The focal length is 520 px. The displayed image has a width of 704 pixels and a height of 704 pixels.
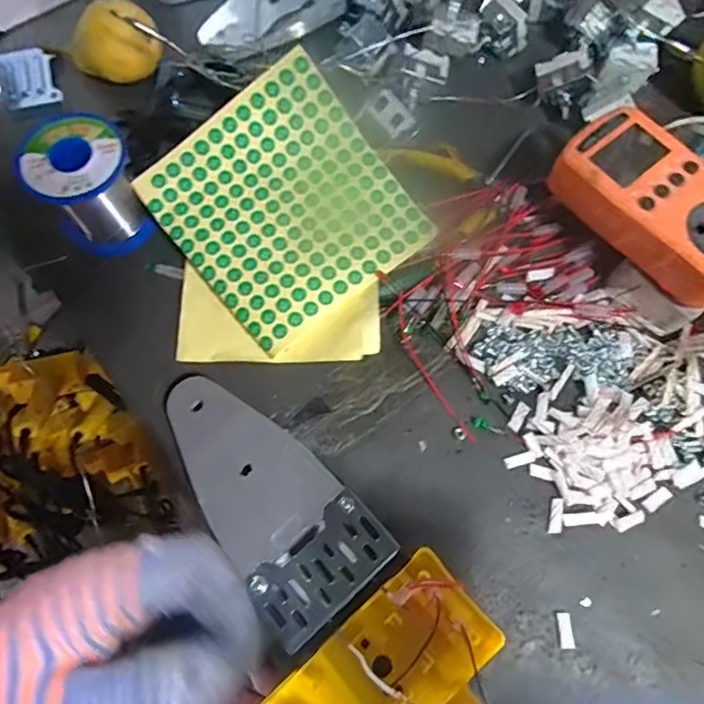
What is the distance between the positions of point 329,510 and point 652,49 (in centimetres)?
41.5

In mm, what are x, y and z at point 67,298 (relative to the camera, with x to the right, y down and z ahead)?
(-198, -37, 364)

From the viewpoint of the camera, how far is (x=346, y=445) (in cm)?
32.1

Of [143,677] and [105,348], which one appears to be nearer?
[143,677]

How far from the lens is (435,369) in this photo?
0.339m

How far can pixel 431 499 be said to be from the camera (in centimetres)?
31.4

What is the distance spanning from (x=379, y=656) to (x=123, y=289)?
0.916ft

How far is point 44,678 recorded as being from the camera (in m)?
0.169

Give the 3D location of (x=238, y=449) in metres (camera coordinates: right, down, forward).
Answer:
(-0.067, 0.058, 0.309)

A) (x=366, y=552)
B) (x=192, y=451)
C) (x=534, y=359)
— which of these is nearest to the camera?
(x=366, y=552)

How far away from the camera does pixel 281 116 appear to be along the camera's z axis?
1.142 ft

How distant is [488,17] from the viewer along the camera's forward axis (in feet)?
1.299

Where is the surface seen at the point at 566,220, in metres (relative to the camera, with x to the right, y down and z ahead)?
(0.152, -0.093, 0.372)

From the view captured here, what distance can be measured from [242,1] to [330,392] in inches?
13.21

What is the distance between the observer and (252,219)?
34.9 cm

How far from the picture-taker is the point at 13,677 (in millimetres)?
168

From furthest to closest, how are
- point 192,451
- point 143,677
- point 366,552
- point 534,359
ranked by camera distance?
point 534,359
point 192,451
point 366,552
point 143,677

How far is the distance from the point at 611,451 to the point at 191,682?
255mm

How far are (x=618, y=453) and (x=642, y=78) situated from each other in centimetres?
29.2

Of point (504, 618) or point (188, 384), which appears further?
point (188, 384)

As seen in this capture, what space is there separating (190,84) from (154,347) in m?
0.214

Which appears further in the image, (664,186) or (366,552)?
(664,186)

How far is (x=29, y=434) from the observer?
75.3 cm
